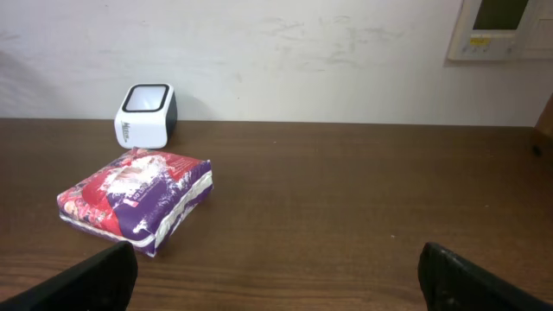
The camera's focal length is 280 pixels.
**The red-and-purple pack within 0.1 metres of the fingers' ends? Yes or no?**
No

